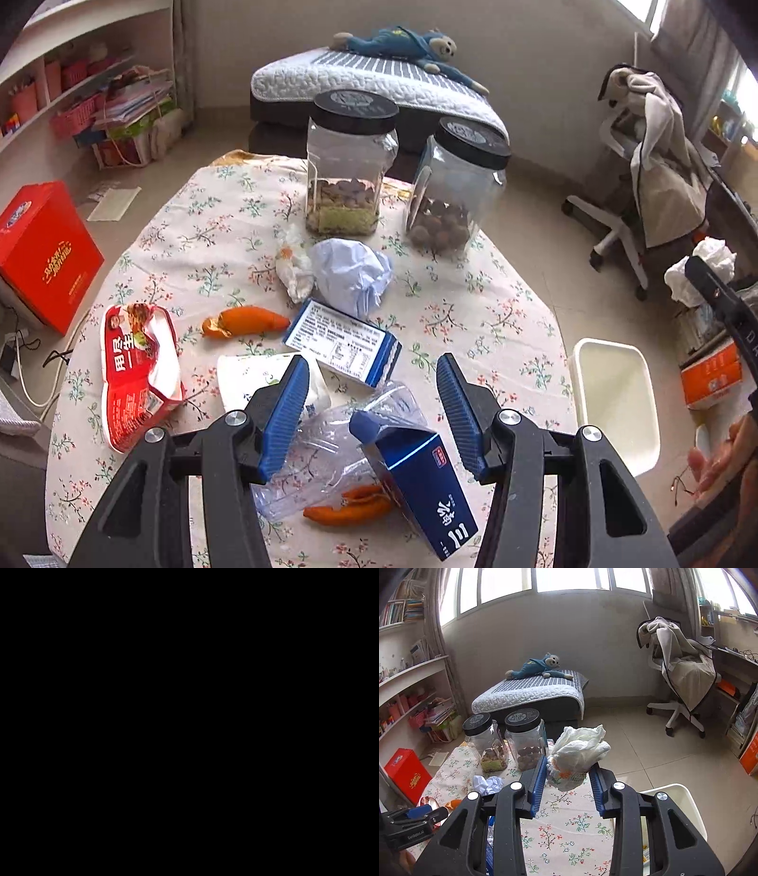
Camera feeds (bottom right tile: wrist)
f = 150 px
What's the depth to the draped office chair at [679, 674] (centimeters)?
Seen from the camera, the draped office chair at [679, 674] lies at a depth of 60.3 centimeters.
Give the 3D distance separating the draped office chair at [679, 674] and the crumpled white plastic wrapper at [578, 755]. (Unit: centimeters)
The crumpled white plastic wrapper at [578, 755] lies at a distance from the draped office chair at [679, 674] of about 84.0 centimeters.
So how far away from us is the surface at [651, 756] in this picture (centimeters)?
Looking through the camera, the surface at [651, 756] is about 72.3 centimeters away.
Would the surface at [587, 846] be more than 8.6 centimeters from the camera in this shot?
Yes.
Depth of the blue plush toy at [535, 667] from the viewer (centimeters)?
The blue plush toy at [535, 667] lies at roughly 85.1 centimeters from the camera.
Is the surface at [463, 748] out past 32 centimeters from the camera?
Yes.
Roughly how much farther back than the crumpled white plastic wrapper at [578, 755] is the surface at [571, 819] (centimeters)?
Relative to the crumpled white plastic wrapper at [578, 755], the surface at [571, 819] is further back by 16.6 centimeters.
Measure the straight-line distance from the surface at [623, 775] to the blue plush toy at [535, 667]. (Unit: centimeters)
Measured in 3D, the distance from the surface at [623, 775] to the blue plush toy at [535, 667] is 79.1 centimeters.
